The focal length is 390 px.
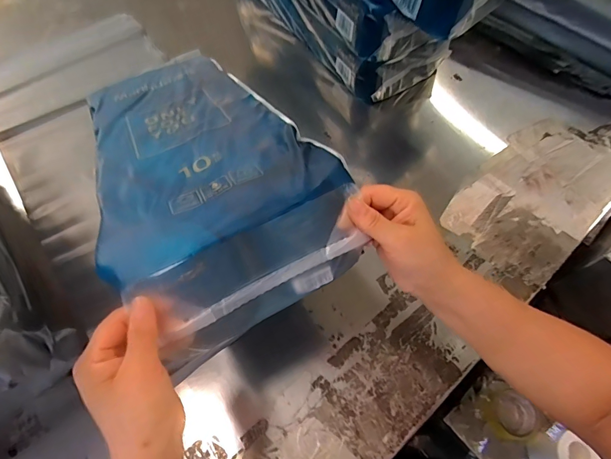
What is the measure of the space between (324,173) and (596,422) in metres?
0.30

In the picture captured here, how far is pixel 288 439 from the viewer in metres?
0.55

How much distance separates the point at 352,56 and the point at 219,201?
55.0 cm

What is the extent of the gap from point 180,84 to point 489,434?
0.90 metres

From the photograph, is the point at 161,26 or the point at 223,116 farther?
the point at 161,26

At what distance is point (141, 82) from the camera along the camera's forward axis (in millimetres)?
653

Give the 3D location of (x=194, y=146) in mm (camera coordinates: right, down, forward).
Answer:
(-128, -96, 454)

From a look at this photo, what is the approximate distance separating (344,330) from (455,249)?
24.6 cm

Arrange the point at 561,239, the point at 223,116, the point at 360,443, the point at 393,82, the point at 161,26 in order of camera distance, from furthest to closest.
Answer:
1. the point at 161,26
2. the point at 393,82
3. the point at 561,239
4. the point at 360,443
5. the point at 223,116

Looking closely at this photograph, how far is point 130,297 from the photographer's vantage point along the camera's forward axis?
29.1cm

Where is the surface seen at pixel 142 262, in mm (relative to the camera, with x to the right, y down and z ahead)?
(-124, 25, 301)

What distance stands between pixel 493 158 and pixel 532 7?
1.207 feet

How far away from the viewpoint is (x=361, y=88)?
79.4 cm

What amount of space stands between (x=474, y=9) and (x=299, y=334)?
21.15 inches

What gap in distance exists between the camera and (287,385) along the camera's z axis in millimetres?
576

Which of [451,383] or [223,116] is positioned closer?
[223,116]

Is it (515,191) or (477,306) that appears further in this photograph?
(515,191)

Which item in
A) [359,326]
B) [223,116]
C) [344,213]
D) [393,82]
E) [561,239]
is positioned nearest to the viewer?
[344,213]

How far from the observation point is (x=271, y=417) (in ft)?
1.83

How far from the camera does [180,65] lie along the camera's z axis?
0.68 metres

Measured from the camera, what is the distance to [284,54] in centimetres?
100.1

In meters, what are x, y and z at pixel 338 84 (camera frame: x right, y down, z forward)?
(0.071, -0.314, 0.855)

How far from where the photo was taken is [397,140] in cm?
91.2
